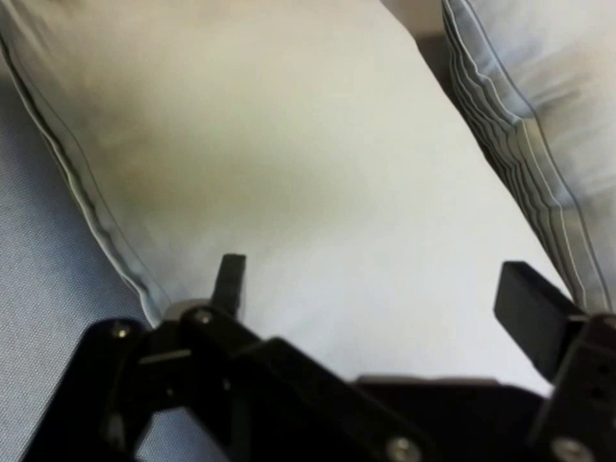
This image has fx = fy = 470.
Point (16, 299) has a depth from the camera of 26.0 cm.
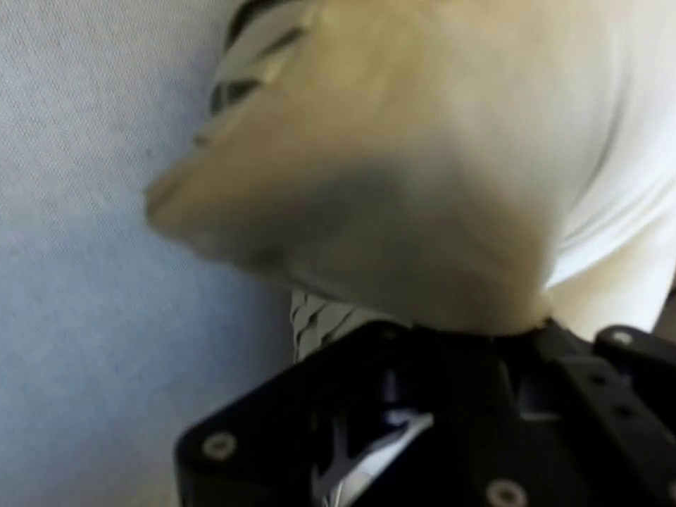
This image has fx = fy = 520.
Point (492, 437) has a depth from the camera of 7.9 cm.
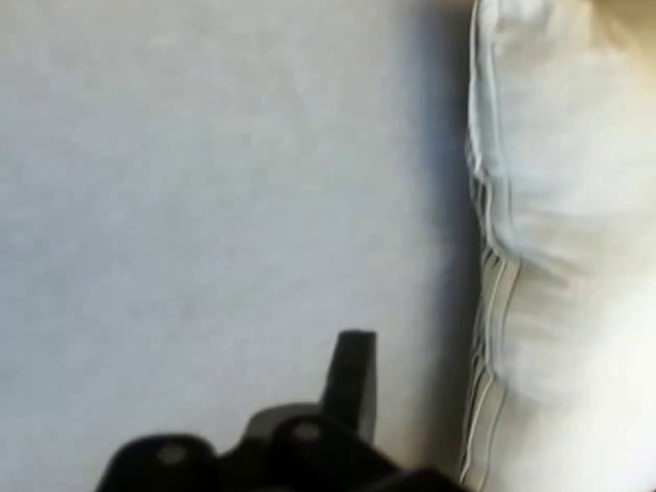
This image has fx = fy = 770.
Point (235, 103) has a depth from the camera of 43.7 cm.
